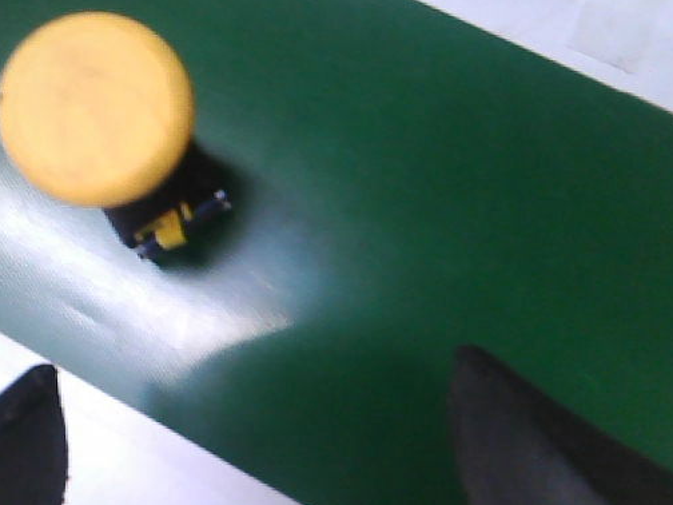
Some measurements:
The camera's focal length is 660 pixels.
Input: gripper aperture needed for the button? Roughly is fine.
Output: 3 cm
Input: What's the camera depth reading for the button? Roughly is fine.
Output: 11 cm
